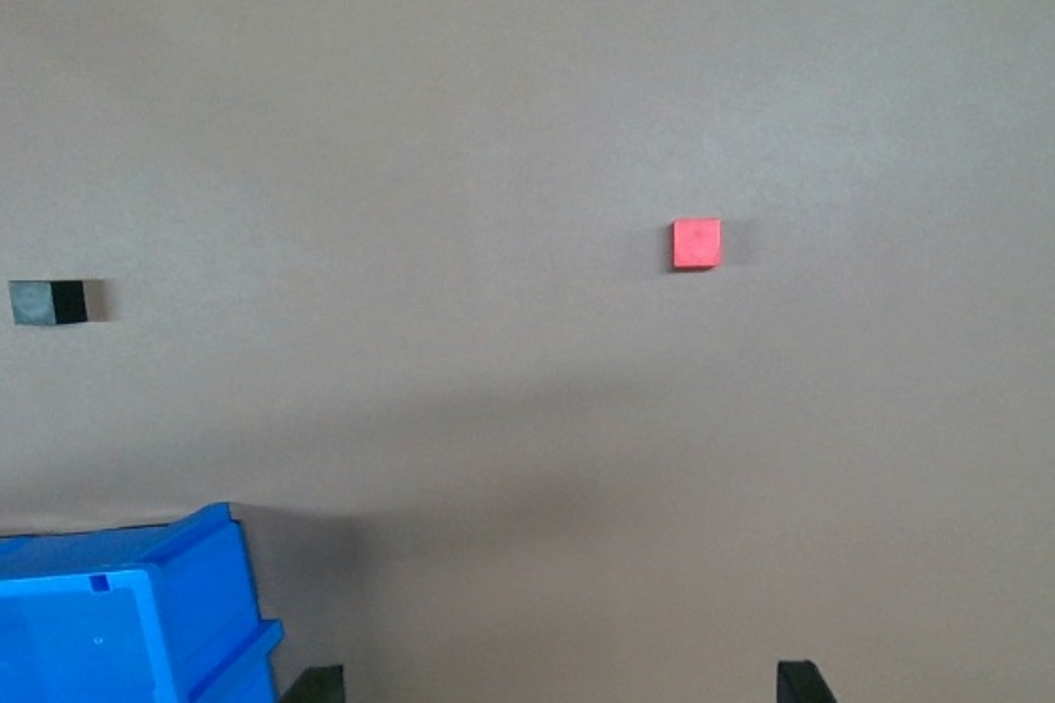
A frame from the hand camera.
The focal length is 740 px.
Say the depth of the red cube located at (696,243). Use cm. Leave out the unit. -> 55
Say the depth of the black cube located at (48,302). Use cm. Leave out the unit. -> 60
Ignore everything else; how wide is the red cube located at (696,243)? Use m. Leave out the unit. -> 0.04
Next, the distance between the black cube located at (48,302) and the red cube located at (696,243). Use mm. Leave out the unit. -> 530
